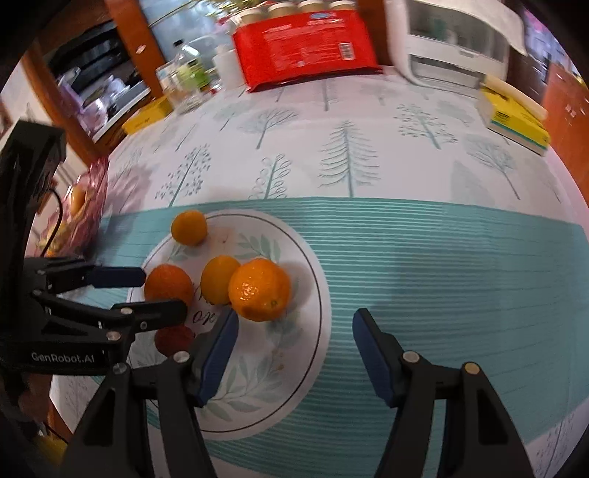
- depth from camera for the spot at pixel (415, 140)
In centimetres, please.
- About 21.8 cm.
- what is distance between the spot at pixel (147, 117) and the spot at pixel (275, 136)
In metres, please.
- About 0.493 m.
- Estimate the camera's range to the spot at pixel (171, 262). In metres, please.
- About 0.196 m.
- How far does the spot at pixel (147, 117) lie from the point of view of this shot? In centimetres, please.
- About 45.0 cm.
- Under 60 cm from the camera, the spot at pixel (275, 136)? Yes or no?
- Yes.
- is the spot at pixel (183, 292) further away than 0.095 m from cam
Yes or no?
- Yes.
